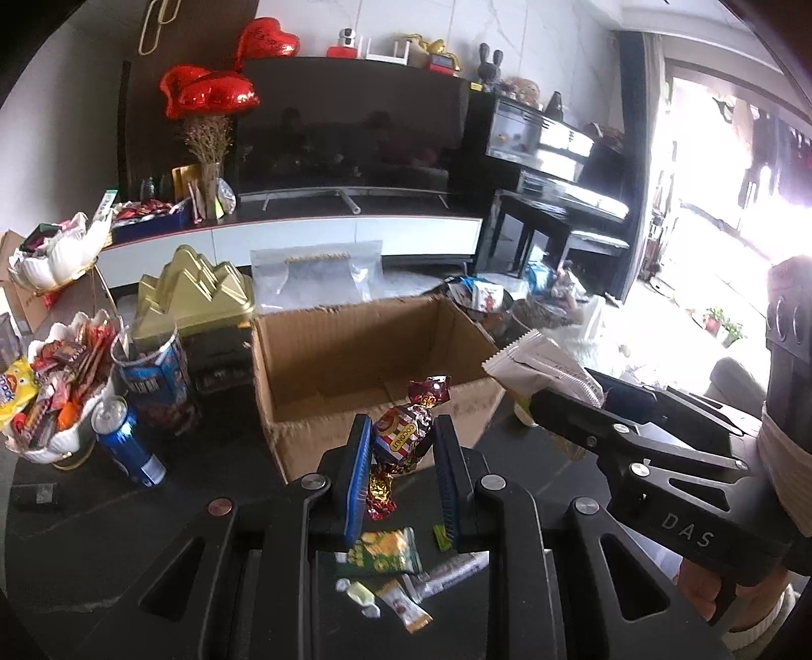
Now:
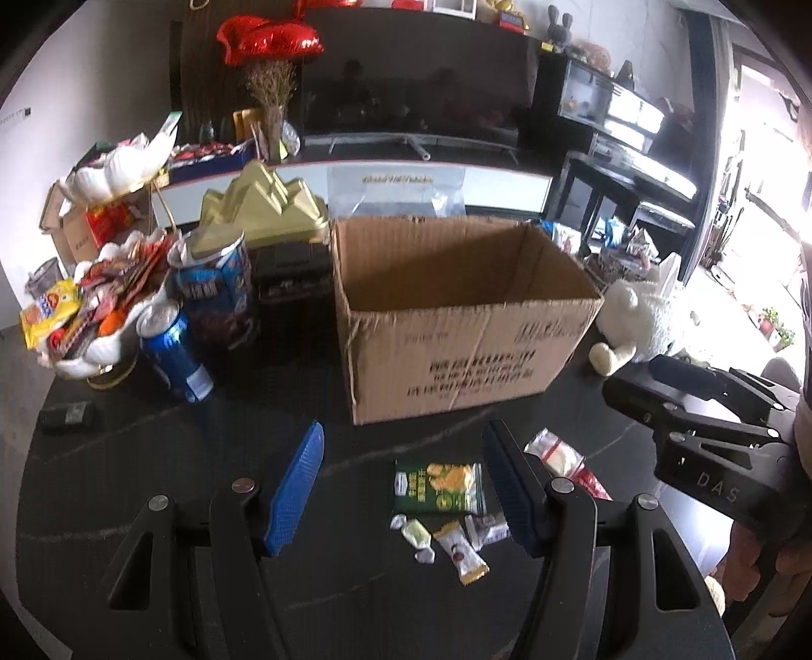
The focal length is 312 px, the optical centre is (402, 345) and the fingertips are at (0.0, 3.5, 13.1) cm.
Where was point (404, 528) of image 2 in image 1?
[348, 589]
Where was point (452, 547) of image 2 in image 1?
[394, 602]
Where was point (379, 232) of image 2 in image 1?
[297, 327]
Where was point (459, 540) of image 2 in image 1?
[399, 596]
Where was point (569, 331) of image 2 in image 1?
[480, 406]
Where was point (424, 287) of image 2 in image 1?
[346, 368]
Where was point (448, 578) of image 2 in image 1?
[395, 628]
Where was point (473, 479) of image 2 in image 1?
[405, 542]
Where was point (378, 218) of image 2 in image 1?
[295, 311]
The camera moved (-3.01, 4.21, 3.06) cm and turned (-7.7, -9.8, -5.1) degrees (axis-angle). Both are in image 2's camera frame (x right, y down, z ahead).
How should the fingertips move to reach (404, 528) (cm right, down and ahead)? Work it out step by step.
Match in image 1: (348, 589)
Lens distortion: too large to triangulate
Estimated depth ≈ 23.4 cm
Right of the camera ≈ 0.1 cm
Down from the camera ≈ 15.6 cm
Offset = (right, down, depth) − fingertips = (0.1, 15.6, 23.4) − (0.0, 3.5, 13.1) = (0.1, 12.1, 10.3) cm
Between the fingers? no
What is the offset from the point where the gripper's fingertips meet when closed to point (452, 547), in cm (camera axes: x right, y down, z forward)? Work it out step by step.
Match in image 1: (394, 602)
Lens distortion: too large to triangulate
Estimated depth ≈ 22.3 cm
Right of the camera ≈ 4.3 cm
Down from the camera ≈ 17.2 cm
Offset = (right, down, depth) − fingertips = (4.3, 17.2, 22.3) − (0.0, 3.5, 13.1) = (4.3, 13.7, 9.2) cm
Between the fingers? no
